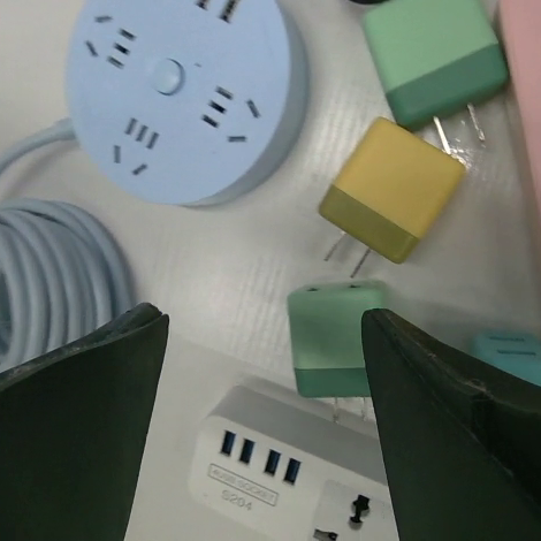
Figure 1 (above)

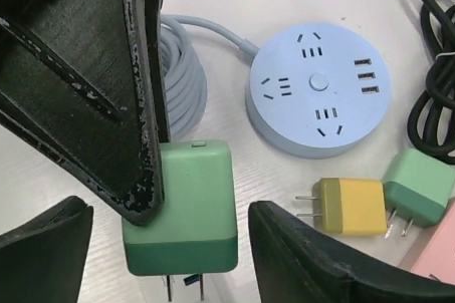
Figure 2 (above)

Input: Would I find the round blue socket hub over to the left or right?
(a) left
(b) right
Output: (b)
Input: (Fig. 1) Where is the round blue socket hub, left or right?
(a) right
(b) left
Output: (b)
